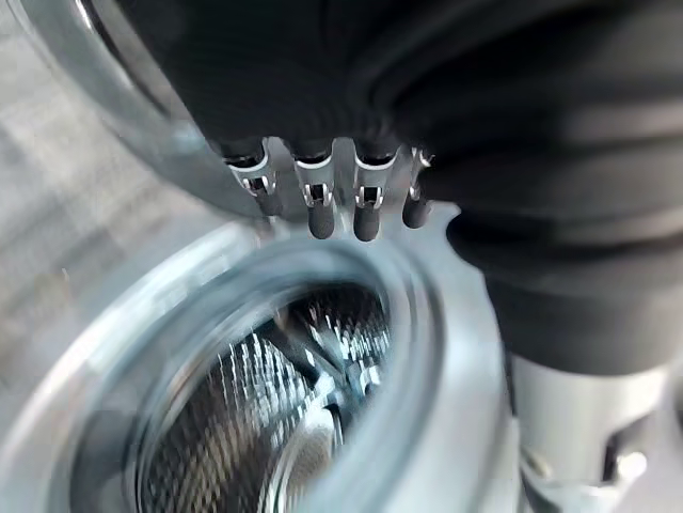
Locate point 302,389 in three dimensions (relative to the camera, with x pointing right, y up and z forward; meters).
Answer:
(-0.089, -0.219, 0.643)

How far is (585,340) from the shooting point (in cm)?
6.1

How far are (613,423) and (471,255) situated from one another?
0.044 metres

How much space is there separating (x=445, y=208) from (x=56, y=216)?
0.508 m

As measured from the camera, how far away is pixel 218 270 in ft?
1.282

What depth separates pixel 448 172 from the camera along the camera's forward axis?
0.063 metres

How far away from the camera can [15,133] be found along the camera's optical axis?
1.349 ft

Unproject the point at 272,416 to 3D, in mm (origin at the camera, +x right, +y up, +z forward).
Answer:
(-138, -254, 606)

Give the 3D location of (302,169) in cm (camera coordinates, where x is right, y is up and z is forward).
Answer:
(-2.2, 4.9, 15.5)

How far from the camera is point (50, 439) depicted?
0.953 feet

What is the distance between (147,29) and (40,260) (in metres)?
0.535

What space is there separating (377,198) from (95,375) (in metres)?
0.343

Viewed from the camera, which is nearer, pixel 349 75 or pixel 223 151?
pixel 349 75

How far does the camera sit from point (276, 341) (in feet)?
1.878

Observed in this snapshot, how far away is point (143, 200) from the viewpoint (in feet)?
1.701

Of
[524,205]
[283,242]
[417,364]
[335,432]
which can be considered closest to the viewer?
[524,205]

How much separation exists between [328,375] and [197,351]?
31.3cm

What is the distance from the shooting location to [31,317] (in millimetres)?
440

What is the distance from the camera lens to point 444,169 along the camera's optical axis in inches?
2.52

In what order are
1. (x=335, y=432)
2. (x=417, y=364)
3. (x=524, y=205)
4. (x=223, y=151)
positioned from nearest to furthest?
(x=524, y=205) < (x=223, y=151) < (x=417, y=364) < (x=335, y=432)

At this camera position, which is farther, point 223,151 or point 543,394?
point 223,151

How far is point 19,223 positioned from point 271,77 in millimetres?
542

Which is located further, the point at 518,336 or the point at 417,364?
the point at 417,364
